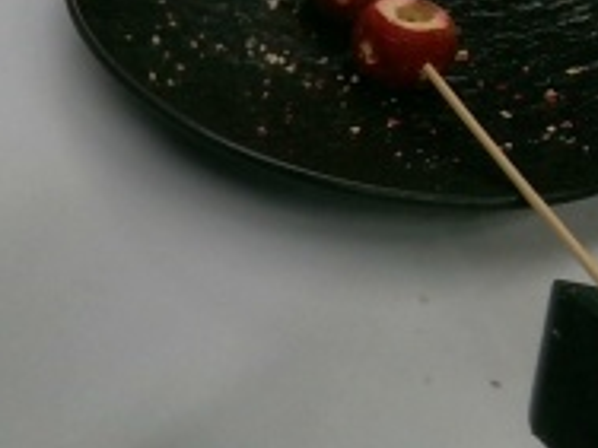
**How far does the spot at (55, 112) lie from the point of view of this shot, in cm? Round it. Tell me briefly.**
It's 20 cm away.

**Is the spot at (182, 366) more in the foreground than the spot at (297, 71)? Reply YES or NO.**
YES

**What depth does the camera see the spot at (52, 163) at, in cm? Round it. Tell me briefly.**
Close to 19 cm.

